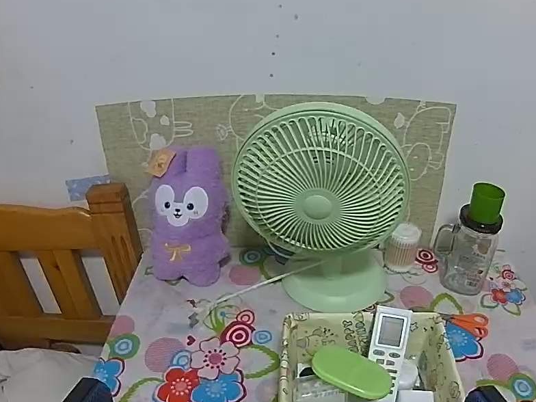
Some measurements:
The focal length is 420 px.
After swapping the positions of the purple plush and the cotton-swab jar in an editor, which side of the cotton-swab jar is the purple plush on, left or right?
right

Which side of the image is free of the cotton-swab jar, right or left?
left

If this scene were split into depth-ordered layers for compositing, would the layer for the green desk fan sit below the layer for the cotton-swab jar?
no

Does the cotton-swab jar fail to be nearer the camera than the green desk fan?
yes

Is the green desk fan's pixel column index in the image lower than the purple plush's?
no

